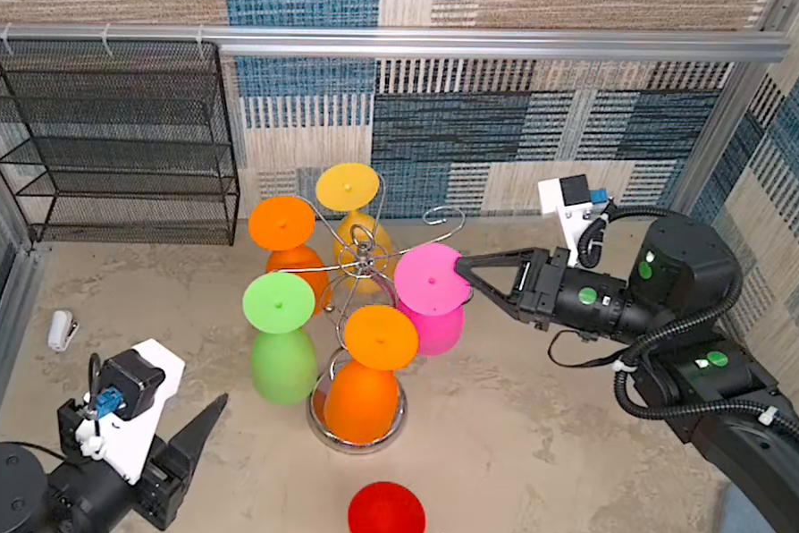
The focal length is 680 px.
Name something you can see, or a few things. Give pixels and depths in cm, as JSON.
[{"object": "red wine glass", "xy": [386, 527], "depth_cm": 79.6}, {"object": "small white stapler", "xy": [63, 326], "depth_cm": 105.3}, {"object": "chrome wine glass rack", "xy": [362, 446], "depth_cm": 96.4}, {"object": "yellow wine glass", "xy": [365, 255], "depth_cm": 74.1}, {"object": "black wire mesh shelf", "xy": [99, 141], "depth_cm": 112.6}]
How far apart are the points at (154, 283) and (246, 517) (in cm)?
44.9
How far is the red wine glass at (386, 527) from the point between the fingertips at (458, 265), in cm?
33.1
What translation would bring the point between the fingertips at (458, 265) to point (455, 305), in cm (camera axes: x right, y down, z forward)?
-0.3, 4.0, -0.1
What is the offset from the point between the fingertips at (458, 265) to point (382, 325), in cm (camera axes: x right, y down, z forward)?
-7.4, 6.1, 1.0
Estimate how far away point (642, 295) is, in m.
0.577
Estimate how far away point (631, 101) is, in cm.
109.7
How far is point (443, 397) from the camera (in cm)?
101.5
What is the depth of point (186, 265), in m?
1.184
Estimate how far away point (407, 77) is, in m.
1.054
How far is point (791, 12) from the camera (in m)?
0.936
